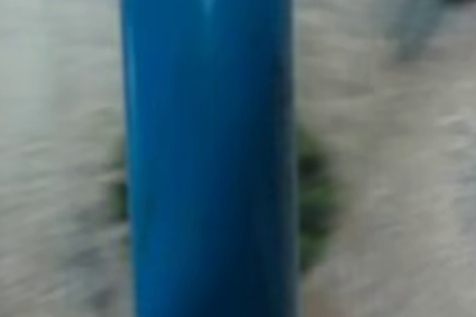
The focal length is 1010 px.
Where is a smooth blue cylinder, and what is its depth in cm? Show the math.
Pixel: (206, 40)
Opposite edges: (134, 257), (294, 254)
Size in the image = √((294 − 134)² + (257 − 254)²) = 160 px
True size ≈ 1.4 cm
Distance = focal length × true size ÷ size in the image = 1010 × 1.4 ÷ 160 = 8.8 cm
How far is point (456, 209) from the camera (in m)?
0.210
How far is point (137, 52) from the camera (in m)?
0.086
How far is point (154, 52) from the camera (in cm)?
8.5
